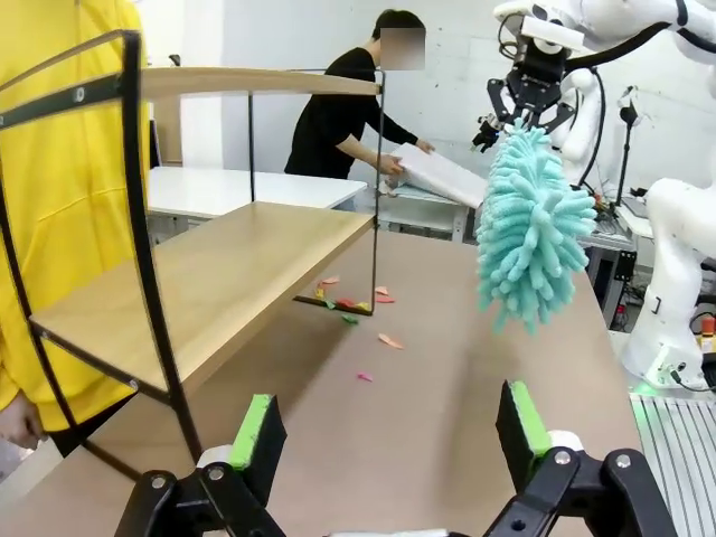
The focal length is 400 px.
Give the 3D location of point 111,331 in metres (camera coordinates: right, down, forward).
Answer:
(-0.197, 0.033, 0.269)

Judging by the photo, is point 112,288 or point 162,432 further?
point 162,432

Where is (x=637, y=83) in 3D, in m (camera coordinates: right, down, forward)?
(2.164, -1.645, 2.415)

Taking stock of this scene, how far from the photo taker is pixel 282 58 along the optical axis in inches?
82.73

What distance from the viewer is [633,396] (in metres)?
0.634

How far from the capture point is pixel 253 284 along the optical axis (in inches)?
13.66

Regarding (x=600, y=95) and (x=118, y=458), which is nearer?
(x=118, y=458)

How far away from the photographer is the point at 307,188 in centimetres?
140.6

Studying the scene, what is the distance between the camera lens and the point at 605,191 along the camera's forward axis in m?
2.211

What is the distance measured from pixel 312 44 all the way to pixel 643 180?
2.774m

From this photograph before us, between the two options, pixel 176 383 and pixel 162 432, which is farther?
pixel 162 432

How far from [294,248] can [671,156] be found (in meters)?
3.506

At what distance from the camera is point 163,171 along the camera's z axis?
182.1 cm

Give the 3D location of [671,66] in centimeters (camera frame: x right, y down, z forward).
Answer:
(248.8, -181.3, 223.6)

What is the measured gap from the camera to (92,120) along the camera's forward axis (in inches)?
18.46

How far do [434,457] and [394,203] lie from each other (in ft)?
5.759

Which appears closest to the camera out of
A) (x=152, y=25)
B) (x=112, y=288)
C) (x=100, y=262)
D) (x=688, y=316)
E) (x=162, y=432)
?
(x=112, y=288)

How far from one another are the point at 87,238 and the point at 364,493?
0.518 m

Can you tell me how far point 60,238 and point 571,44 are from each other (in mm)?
707

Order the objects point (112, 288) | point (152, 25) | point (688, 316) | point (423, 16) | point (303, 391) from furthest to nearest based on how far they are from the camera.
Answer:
point (423, 16), point (152, 25), point (688, 316), point (303, 391), point (112, 288)

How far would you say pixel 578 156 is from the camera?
1.529 m

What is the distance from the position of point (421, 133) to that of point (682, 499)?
3269mm

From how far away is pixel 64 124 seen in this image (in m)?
0.418
